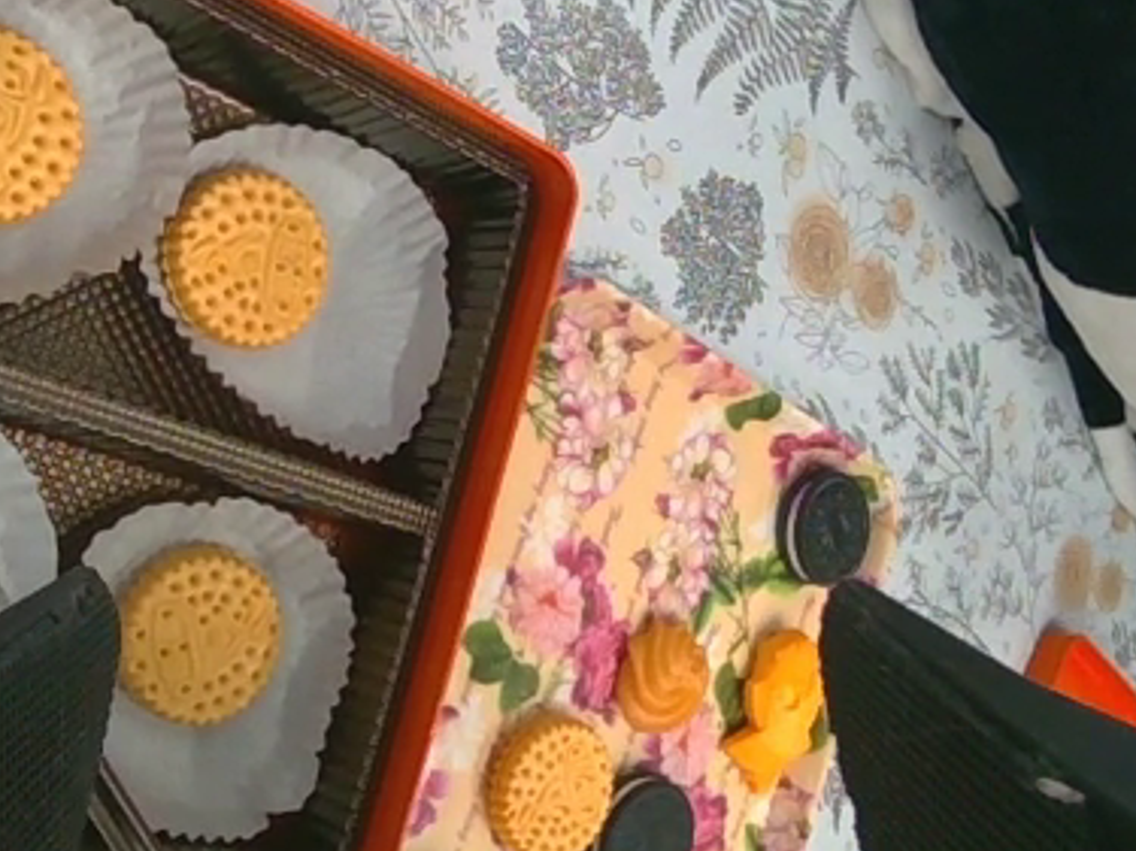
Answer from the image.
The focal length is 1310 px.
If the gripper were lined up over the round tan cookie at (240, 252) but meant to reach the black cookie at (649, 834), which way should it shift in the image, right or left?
right

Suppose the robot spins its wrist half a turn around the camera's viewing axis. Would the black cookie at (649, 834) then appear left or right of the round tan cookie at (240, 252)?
left

